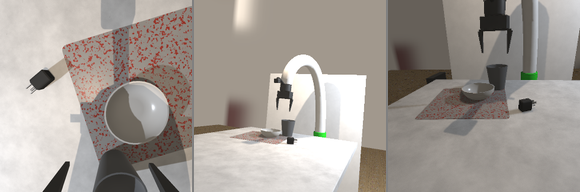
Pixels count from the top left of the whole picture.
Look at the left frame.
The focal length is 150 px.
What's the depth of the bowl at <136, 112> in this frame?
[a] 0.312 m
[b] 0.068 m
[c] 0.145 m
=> a
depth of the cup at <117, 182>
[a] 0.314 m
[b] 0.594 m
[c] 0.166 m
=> a
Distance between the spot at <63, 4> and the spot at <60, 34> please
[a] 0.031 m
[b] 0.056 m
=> b
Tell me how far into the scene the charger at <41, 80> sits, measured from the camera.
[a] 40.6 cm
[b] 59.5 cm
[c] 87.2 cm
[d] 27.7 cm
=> d
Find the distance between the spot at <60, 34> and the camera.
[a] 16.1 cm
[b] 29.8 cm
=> b
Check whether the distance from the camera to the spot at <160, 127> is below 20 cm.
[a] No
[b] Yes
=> a
